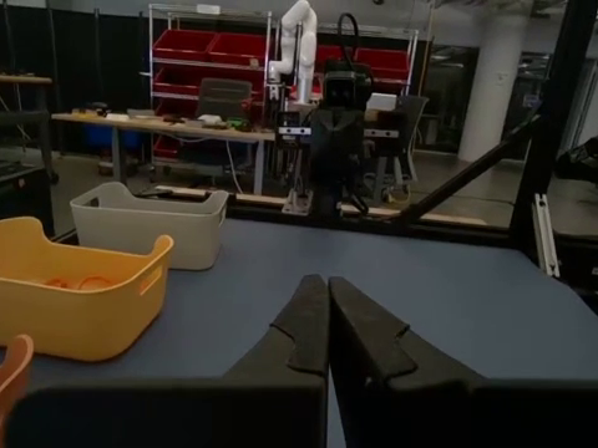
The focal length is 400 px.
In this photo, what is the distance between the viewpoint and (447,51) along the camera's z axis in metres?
4.520

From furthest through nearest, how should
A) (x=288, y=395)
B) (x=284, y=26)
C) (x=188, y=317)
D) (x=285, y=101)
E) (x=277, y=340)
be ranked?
(x=285, y=101) → (x=284, y=26) → (x=188, y=317) → (x=277, y=340) → (x=288, y=395)

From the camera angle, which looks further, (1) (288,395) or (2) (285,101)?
(2) (285,101)

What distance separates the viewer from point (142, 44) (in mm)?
3894

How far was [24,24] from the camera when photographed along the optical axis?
3.976 m

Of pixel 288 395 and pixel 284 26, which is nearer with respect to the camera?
pixel 288 395

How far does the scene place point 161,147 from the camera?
145.26 inches

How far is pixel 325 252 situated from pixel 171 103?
3.356m

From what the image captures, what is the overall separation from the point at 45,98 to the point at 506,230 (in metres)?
4.126

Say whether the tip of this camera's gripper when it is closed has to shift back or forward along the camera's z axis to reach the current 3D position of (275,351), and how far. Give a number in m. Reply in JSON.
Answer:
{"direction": "back", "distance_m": 0.044}

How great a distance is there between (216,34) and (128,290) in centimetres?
370.8

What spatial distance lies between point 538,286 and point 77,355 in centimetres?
59.6

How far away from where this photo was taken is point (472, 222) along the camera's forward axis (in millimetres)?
822

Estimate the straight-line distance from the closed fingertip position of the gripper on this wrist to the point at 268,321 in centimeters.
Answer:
34.8

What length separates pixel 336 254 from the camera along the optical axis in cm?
64.4

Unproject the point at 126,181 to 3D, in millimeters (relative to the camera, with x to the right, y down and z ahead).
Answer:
(-1527, -379, 3539)

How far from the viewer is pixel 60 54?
398.5cm

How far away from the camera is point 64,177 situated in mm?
3909

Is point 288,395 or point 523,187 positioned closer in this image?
point 288,395

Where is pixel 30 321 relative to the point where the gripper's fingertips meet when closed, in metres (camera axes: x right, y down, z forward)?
(-0.237, 0.063, 0.226)

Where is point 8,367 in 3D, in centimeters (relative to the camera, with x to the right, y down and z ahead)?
(-19.2, 9.5, 26.0)

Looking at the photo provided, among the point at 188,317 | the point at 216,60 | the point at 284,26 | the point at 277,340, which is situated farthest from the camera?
the point at 216,60

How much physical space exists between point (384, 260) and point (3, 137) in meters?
4.426

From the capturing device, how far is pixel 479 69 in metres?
4.522

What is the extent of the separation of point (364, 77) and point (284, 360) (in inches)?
23.01

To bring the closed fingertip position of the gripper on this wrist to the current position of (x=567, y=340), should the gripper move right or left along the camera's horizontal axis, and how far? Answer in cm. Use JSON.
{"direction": "right", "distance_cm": 29.7}

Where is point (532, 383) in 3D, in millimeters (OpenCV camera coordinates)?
(21, 14, 36)
